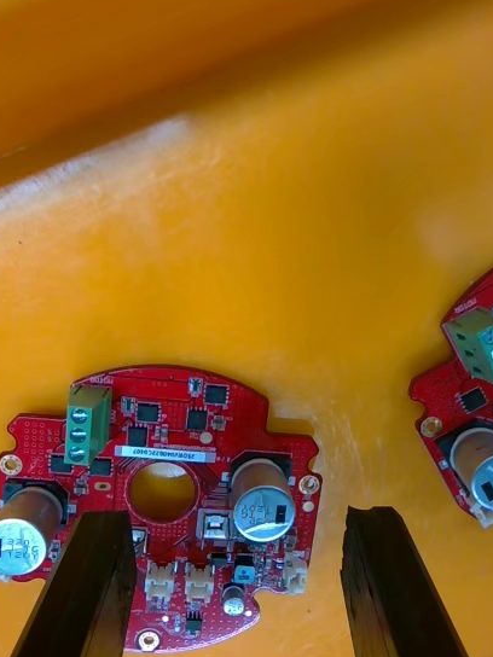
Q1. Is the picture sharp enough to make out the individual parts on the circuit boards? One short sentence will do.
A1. Yes, the individual parts on the boards are fairly clear.

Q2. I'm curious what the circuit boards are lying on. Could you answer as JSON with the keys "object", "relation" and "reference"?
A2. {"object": "circuit boards", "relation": "on", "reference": "orange-yellow surface"}

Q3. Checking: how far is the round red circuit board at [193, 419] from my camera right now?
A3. about 133 mm

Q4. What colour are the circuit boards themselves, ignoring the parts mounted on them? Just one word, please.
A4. Red

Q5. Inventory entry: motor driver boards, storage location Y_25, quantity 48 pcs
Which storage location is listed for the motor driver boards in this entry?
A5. Y_25

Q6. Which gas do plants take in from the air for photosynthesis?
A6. Carbon dioxide

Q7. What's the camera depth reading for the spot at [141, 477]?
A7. about 139 mm

